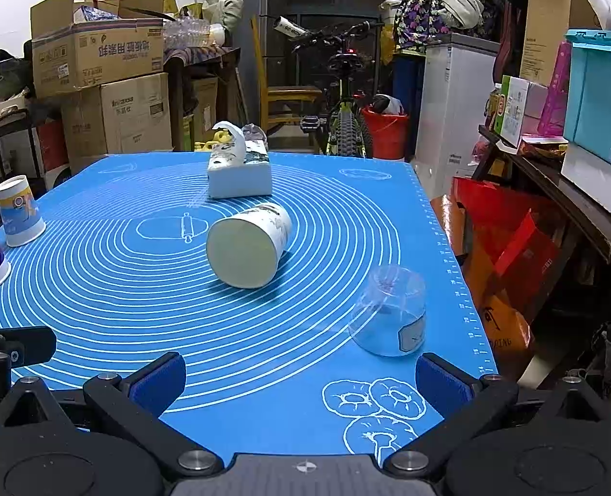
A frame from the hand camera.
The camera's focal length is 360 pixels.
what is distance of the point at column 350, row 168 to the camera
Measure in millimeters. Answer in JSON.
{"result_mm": 658}

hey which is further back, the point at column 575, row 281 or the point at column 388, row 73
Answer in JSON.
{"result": "point at column 388, row 73"}

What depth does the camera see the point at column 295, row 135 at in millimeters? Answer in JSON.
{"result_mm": 2685}

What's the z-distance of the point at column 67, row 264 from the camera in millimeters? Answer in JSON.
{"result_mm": 363}

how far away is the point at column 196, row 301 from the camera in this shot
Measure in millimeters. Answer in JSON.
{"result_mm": 316}

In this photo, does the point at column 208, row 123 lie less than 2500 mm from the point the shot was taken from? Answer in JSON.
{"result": true}

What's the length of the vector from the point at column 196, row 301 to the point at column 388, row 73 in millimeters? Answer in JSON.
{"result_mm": 2522}

